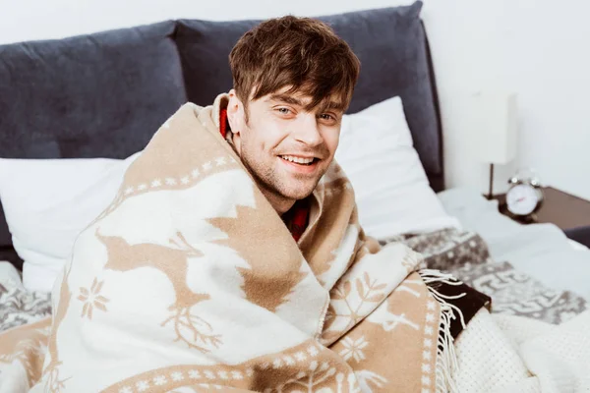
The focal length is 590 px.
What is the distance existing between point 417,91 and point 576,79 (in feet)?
2.55

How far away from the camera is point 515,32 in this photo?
2.32 m

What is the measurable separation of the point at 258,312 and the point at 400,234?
2.80ft

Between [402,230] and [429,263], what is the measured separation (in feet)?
0.51

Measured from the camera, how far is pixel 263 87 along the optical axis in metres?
1.07

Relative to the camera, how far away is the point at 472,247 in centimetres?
167

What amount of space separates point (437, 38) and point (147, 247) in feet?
5.48

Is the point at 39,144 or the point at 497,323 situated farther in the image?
the point at 39,144

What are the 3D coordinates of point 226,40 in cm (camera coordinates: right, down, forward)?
(-21, -48, 180)

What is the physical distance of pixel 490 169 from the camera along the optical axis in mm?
2387

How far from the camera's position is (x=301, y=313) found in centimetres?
107

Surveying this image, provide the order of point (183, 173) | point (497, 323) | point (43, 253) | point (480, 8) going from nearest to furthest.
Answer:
1. point (183, 173)
2. point (497, 323)
3. point (43, 253)
4. point (480, 8)

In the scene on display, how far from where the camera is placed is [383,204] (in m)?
1.80

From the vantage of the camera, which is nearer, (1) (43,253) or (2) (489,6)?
(1) (43,253)

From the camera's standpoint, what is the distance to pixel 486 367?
1085mm

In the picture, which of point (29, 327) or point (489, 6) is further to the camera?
point (489, 6)

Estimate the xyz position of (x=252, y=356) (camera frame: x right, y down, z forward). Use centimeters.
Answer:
(-7, 26, 94)

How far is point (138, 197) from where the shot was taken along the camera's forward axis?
39.7 inches

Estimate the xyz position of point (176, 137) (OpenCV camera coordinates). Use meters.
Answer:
(-0.22, -0.11, 1.08)

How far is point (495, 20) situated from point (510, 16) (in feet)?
0.22

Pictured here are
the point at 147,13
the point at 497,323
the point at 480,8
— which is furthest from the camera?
the point at 480,8

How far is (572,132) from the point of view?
7.98 feet

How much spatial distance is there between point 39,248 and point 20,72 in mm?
483
